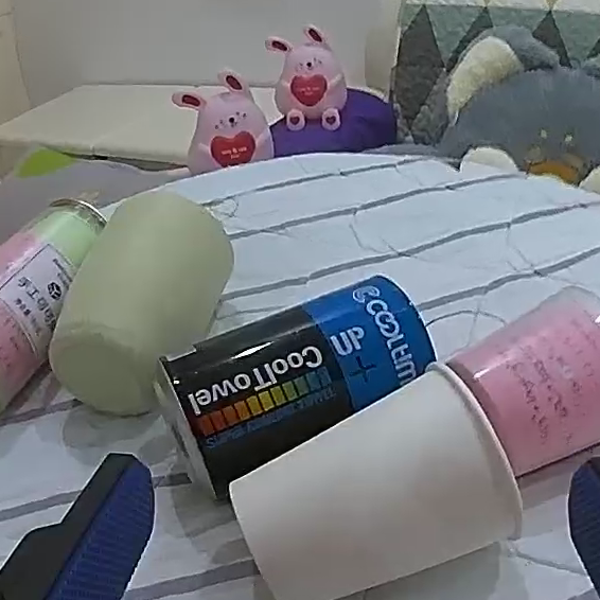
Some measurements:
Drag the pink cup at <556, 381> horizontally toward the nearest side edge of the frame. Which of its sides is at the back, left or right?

left

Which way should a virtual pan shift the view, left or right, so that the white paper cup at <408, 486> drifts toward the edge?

left

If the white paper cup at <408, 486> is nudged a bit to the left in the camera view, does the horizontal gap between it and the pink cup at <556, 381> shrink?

no

